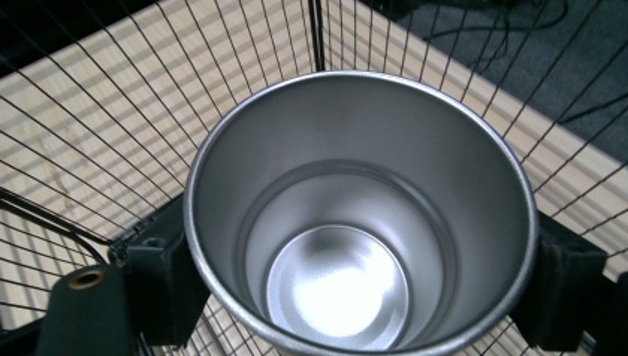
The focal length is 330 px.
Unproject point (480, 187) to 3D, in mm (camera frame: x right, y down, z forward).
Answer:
(43, 3, 84)

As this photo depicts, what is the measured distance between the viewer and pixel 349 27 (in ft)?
1.123

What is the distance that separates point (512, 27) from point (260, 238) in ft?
5.222

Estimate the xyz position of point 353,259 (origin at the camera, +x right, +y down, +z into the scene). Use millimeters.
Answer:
(14, 30, 119)

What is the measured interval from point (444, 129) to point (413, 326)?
0.059 m

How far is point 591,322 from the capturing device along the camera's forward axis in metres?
0.063

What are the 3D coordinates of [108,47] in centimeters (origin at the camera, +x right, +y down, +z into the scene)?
(-23.0, -14.7, 36.1)

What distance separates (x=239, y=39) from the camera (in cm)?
34.7

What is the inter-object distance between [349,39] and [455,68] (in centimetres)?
10.8

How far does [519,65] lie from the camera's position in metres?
1.245

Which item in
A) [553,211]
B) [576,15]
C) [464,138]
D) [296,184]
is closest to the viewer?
[464,138]

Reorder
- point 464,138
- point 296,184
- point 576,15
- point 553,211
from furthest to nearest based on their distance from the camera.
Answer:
point 576,15
point 553,211
point 296,184
point 464,138

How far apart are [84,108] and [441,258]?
1.165ft

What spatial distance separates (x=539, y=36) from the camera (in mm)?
1309

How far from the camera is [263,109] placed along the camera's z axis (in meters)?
0.086

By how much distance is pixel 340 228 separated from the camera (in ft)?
0.417

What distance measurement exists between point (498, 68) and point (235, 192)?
138.0 centimetres

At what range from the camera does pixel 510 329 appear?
0.194 m

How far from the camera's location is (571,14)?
1.353 m

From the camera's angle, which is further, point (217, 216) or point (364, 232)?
point (364, 232)

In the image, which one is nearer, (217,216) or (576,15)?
(217,216)

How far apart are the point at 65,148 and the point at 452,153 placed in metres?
0.334
